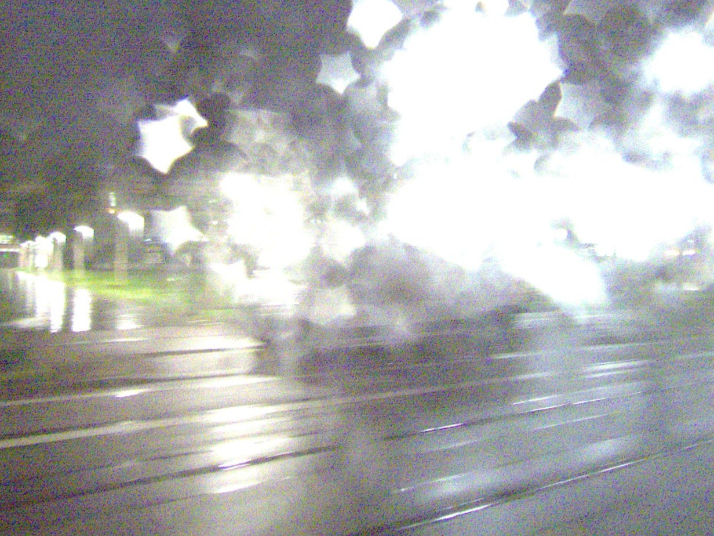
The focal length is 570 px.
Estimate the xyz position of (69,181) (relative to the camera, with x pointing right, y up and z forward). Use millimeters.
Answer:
(-19068, 5553, 35742)

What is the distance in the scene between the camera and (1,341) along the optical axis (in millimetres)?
7798

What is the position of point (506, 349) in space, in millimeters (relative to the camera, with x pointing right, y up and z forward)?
(2751, -1463, 11155)

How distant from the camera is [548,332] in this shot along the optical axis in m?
13.6

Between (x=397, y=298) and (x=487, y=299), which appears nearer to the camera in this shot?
(x=397, y=298)

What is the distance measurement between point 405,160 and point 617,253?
22638mm

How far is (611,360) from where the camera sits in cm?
990

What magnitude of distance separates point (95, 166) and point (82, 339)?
24325mm

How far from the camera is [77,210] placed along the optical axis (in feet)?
118

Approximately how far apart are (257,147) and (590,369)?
11.6 m

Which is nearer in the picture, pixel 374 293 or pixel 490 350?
pixel 374 293

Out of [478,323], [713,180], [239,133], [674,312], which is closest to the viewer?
[478,323]

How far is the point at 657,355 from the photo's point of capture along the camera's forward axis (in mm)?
10627

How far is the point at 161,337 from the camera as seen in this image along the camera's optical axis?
10536 millimetres

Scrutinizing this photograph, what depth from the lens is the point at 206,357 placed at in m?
9.23

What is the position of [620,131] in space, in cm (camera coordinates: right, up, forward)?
(723, 365, 1699)

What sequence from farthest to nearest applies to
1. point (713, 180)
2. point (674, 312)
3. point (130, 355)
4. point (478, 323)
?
point (713, 180) > point (674, 312) > point (478, 323) > point (130, 355)

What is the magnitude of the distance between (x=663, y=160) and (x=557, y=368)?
38.9 ft

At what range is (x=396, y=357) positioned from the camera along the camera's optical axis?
10.3m

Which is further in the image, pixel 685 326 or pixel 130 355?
pixel 685 326

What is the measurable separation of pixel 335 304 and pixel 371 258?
3.58 feet

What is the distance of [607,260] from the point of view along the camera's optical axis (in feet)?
95.0

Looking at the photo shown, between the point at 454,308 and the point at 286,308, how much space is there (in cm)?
375
